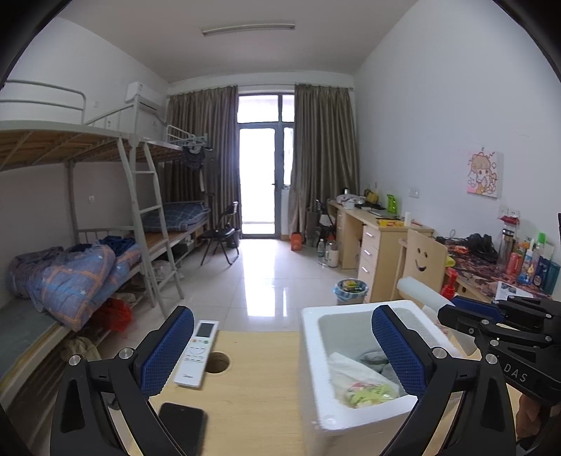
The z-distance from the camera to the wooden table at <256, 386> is 0.3 m.
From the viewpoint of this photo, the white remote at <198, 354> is 0.3 m away.
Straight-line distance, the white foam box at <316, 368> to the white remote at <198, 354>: 0.3 m.
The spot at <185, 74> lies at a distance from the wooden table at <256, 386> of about 4.3 m.
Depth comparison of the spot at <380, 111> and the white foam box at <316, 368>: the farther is the spot at <380, 111>.
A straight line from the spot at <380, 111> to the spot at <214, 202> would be 2.9 m long.
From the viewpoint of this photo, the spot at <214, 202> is 3.4 m away.
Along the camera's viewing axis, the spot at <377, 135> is 2.5 m out.
